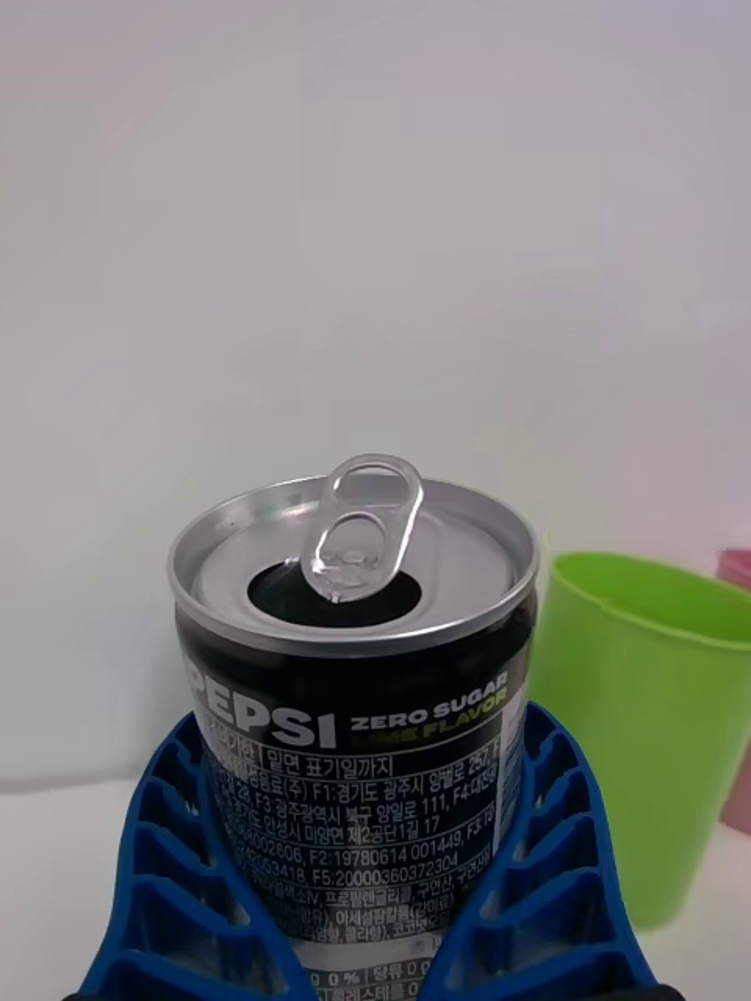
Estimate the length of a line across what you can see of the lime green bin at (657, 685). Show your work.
Physical size: about 25.8 cm
Edges: (640, 560), (640, 925)
Size in the image = 925 - 560 = 365 px
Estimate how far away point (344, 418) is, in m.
0.457
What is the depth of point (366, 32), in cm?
38.4
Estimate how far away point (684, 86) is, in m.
0.475
